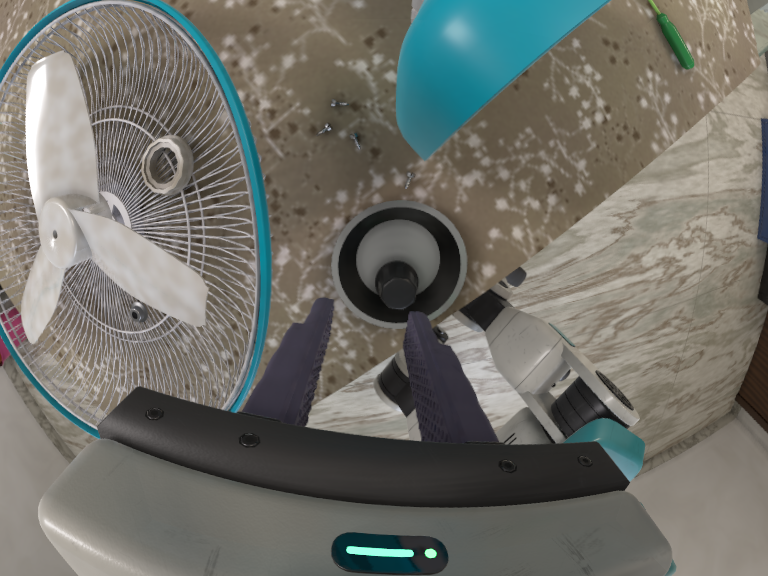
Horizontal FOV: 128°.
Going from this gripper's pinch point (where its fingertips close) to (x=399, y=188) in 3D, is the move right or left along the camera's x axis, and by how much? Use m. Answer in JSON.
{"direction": "right", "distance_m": 0.023}

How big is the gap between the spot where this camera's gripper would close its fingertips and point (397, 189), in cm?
14.0

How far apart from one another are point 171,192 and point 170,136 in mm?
52

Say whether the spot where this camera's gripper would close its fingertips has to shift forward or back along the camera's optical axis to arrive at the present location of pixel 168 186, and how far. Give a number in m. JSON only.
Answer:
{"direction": "forward", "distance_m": 0.046}

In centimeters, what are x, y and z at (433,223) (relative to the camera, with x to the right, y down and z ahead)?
(4.3, -5.6, 29.2)

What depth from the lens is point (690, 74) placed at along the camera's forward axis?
0.765ft

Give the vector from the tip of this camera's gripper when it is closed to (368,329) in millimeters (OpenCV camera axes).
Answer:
(-7, 21, 140)

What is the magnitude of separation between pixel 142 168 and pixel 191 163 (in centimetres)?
5.2

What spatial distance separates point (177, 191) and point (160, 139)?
5.1cm

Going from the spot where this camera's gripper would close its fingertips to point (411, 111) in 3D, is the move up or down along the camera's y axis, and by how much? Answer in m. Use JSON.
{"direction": "up", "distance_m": 0.098}

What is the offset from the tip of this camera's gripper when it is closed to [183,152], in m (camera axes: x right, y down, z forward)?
(-0.163, -0.138, 0.037)

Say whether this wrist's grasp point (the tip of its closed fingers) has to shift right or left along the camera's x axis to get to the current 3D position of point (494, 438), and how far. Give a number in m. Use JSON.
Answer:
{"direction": "right", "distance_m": 0.043}

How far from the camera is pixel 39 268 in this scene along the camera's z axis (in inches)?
10.14

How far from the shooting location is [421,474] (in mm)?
64

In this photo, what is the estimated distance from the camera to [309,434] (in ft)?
0.233

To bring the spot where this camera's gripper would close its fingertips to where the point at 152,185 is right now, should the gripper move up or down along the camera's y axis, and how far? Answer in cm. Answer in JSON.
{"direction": "up", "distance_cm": 11.4}

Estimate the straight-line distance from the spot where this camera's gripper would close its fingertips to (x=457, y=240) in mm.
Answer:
126

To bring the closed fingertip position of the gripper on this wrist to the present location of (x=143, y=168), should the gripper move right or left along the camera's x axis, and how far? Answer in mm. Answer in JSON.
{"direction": "left", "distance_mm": 208}

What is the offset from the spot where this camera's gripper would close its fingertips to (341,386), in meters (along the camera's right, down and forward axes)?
(-0.038, 0.088, 0.162)

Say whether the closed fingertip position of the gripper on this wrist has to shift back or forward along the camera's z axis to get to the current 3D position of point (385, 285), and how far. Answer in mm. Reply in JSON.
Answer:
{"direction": "forward", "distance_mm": 85}
